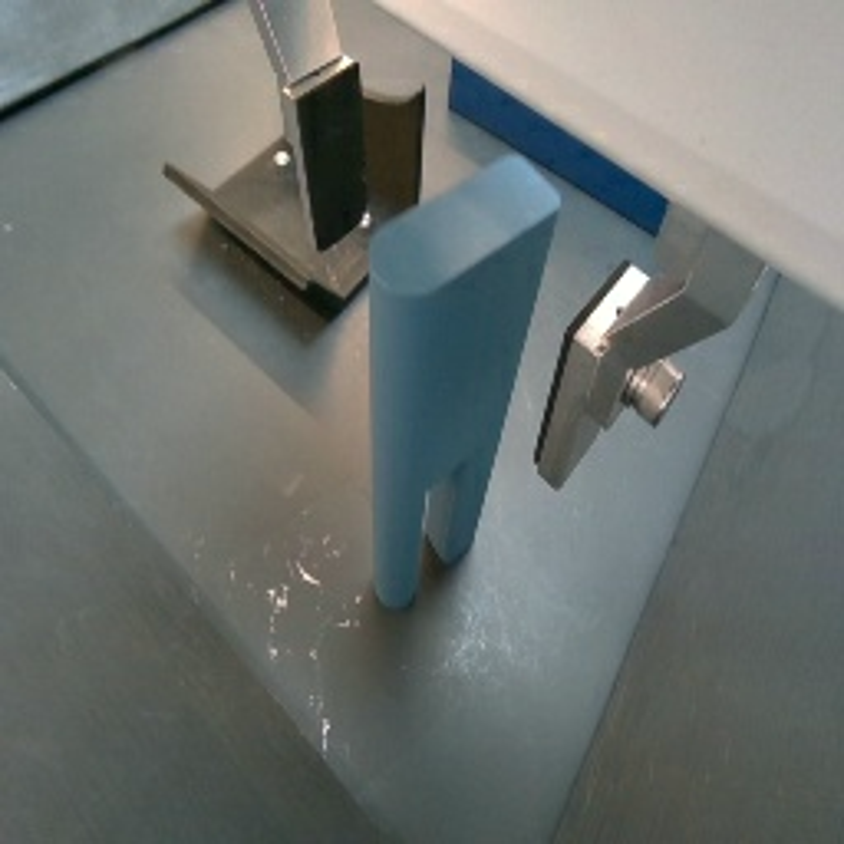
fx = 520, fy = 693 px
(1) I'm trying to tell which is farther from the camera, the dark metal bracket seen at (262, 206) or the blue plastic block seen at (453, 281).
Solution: dark metal bracket
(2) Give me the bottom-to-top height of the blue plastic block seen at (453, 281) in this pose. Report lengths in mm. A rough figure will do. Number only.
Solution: 151
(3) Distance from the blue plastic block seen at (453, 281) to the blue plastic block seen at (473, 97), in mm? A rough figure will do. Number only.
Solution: 330
